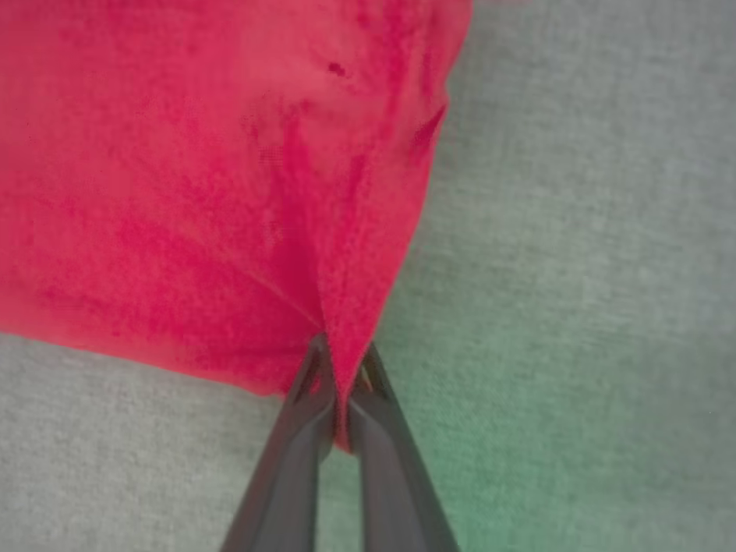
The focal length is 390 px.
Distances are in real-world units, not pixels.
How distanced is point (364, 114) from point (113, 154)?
6.6cm

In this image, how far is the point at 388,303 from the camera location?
105 mm

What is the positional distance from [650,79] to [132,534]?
0.200 meters

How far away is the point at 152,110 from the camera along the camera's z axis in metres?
0.094

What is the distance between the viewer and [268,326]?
0.313ft

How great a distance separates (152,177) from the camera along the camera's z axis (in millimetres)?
95

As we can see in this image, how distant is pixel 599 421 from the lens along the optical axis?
107 mm

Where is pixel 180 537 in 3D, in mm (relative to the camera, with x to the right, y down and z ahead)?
(-57, 81, 112)

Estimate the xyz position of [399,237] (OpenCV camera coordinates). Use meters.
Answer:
(0.007, -0.009, 0.091)

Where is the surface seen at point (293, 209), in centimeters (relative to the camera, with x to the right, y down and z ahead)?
(-1.8, -1.6, 9.3)

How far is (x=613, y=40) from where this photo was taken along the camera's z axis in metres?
0.108

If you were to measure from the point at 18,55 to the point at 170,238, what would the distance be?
0.217 feet

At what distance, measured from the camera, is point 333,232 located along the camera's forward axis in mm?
91

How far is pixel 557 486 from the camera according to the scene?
10.8 centimetres

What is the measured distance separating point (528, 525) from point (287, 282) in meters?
0.093

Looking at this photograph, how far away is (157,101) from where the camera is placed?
0.094m

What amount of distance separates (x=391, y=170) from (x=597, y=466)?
0.096m

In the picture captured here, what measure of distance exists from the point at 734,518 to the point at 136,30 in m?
0.203
